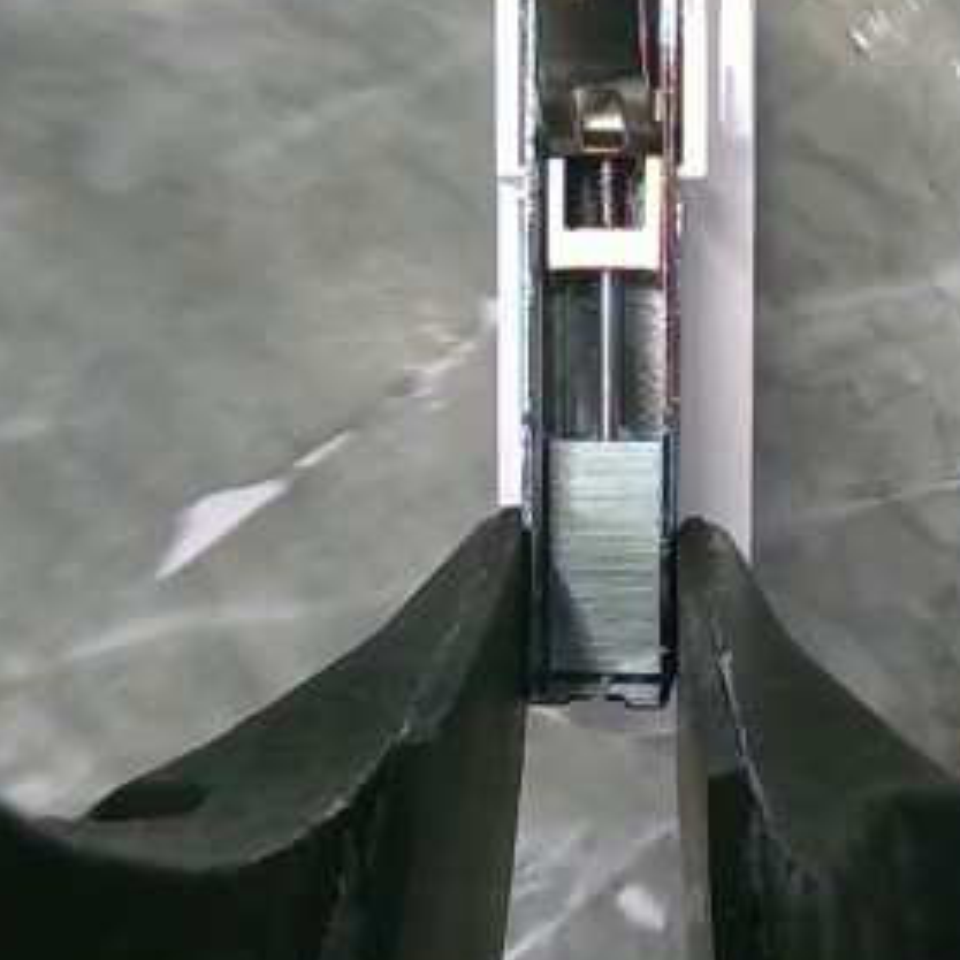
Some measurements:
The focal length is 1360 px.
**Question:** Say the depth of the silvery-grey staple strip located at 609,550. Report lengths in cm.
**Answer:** Looks like 14 cm.

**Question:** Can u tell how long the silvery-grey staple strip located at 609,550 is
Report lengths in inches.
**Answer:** 1 in end to end.

